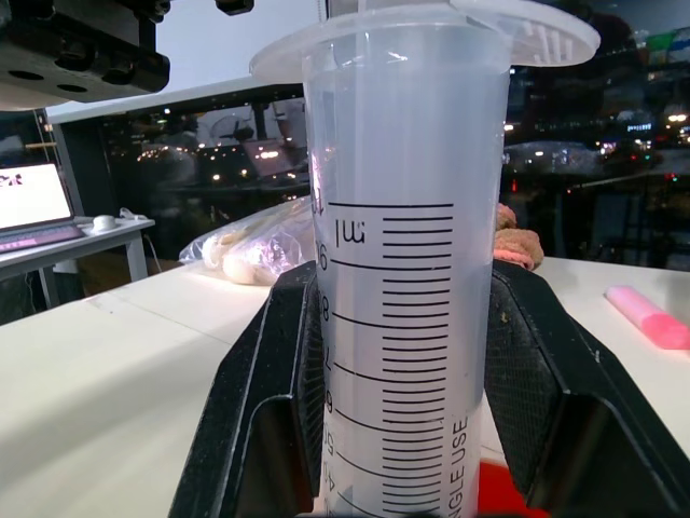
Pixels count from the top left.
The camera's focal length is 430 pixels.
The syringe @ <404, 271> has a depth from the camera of 7 cm.
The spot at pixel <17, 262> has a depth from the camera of 99 cm.
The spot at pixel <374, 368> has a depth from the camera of 8 cm.
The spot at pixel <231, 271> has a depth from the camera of 59 cm.
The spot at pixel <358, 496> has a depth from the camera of 9 cm.
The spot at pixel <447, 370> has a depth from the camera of 8 cm.
